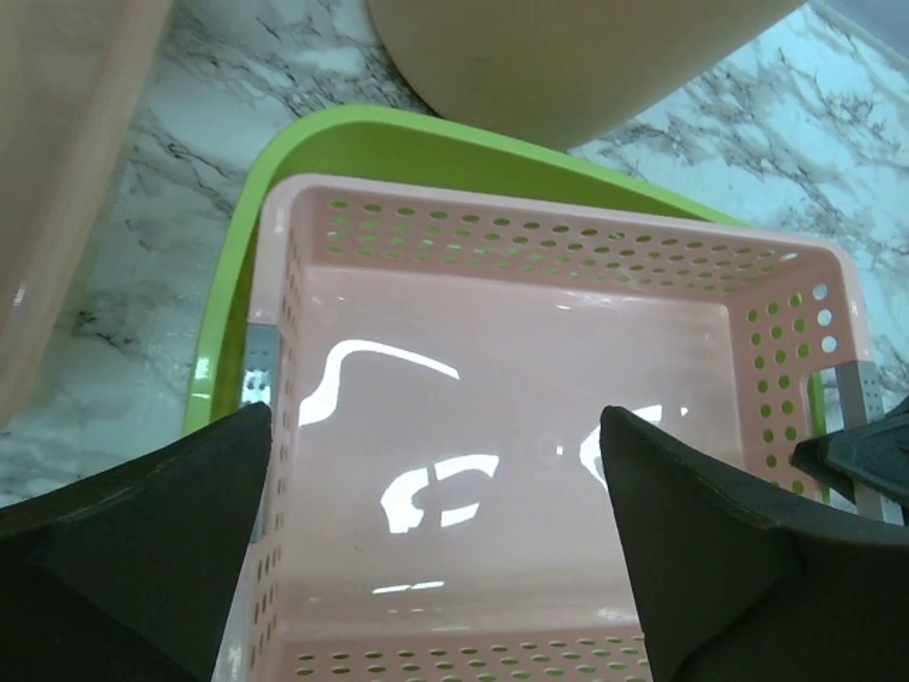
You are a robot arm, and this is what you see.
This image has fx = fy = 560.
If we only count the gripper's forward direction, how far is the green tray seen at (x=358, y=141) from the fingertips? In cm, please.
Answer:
15.6 cm along the approach axis.
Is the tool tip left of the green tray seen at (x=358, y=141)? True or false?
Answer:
false
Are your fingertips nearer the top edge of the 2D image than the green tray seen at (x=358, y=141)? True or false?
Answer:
False.
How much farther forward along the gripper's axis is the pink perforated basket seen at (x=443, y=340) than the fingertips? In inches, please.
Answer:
Still 4.3 in.
